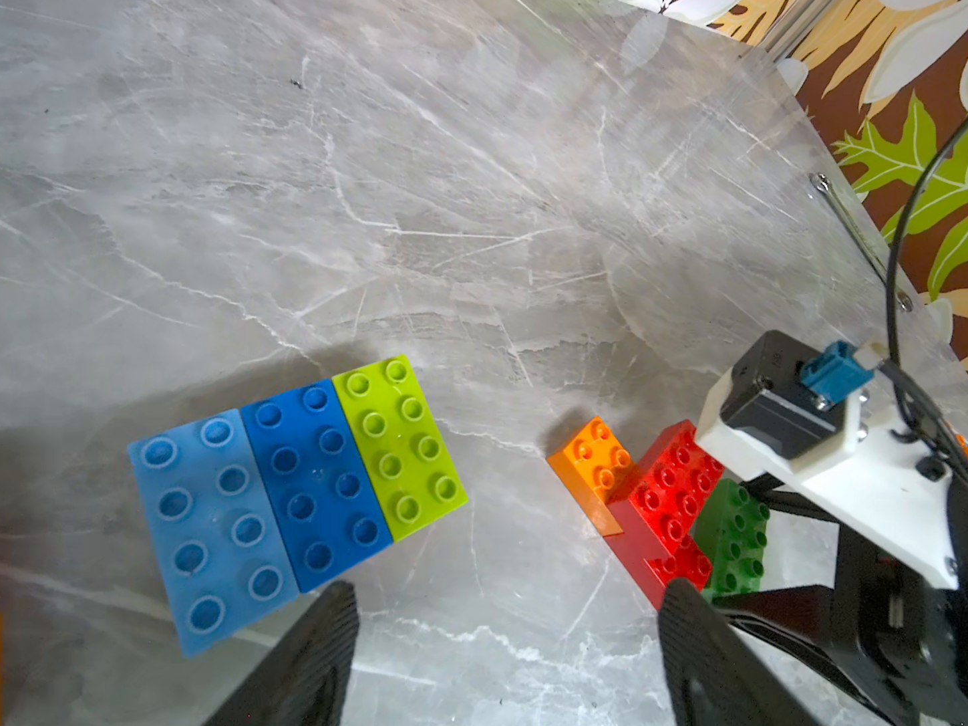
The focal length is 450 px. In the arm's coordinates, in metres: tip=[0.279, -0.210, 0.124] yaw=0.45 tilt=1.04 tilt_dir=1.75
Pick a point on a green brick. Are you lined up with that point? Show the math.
Green brick: at (415, 481)
Going straight down, the gripper lands at: (394, 614)
Gap right in the picture ≈ -0.006 m, after correcting for the viewing angle (in raw pixels, the point is right of the landing spot)
Gap up in the picture ≈ 0.041 m
Picture right, in the arm's axes = (cos(yaw), sin(yaw)) = (cos(0.45), sin(0.45)) = (0.900, 0.435)
Picture up, in the arm's axes = (-sin(yaw), cos(yaw)) = (-0.435, 0.900)
Move = gap right × picture right + gap up × picture up = -0.006 × (0.900, 0.435) + 0.041 × (-0.435, 0.900) = (-0.023, 0.034) m
Goal = tip + move = (0.279, -0.210) + (-0.023, 0.034) = (0.256, -0.176) m
Distance to move = √((-0.023)² + 0.034²) = 0.041 m
Lined up (within 0.02 m)? 0.041 ≥ 0.02, so no
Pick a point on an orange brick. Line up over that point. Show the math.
Orange brick: at (593, 462)
Going straight down, the gripper lands at: (394, 614)
Gap right in the picture ≈ 0.090 m
Gap up in the picture ≈ 0.064 m
Picture right, in the arm's axes = (cos(yaw), sin(yaw)) = (cos(0.45), sin(0.45)) = (0.900, 0.435)
Picture up, in the arm's axes = (-sin(yaw), cos(yaw)) = (-0.435, 0.900)
Move = gap right × picture right + gap up × picture up = 0.090 × (0.900, 0.435) + 0.064 × (-0.435, 0.900) = (0.053, 0.097) m
Goal = tip + move = (0.279, -0.210) + (0.053, 0.097) = (0.332, -0.113) m
Distance to move = √(0.053² + 0.097²) = 0.111 m
Already lined up (within 0.02 m)? 0.111 ≥ 0.02, so no
